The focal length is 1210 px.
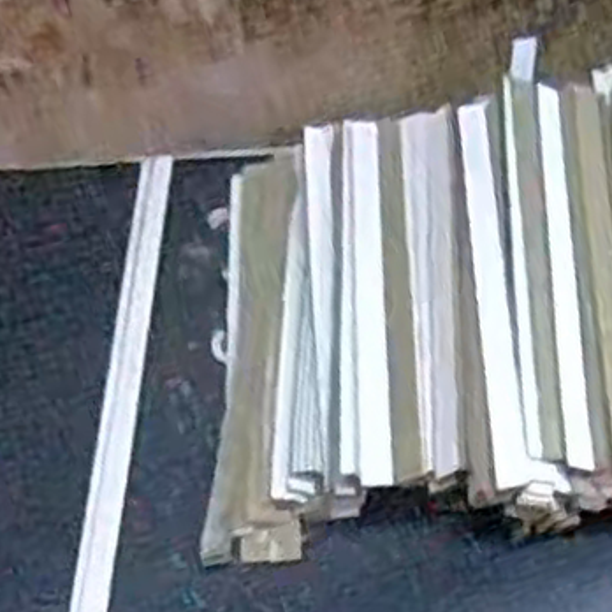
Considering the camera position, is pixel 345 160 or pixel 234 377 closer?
pixel 234 377

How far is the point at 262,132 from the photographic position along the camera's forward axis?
29.16 inches

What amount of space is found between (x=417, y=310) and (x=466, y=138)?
10.0 cm

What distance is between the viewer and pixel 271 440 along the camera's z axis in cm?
51.5

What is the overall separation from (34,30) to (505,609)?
419 mm

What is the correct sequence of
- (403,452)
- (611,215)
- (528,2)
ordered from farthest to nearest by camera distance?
1. (528,2)
2. (611,215)
3. (403,452)

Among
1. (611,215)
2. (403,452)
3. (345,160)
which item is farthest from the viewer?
(345,160)

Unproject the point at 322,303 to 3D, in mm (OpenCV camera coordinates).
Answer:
(8, -1, 552)

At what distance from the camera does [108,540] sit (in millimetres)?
505

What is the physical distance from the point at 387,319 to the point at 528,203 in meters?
0.084

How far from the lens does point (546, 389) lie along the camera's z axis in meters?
0.479

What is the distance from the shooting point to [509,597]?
46.4 cm

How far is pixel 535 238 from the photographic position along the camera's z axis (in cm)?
53.1

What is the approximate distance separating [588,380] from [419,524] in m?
0.091

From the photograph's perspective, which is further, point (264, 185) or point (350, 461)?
point (264, 185)

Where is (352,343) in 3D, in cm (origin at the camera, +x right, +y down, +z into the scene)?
(2.0, 1.7, 52.9)

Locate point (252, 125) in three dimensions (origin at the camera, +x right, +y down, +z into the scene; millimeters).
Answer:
(-30, -106, 737)

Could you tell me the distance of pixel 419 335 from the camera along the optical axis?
0.518m

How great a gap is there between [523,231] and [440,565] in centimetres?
15.4

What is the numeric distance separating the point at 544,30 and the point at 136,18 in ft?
0.740

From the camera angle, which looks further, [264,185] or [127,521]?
[264,185]

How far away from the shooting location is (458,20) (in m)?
0.694

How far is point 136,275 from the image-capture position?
60.8cm
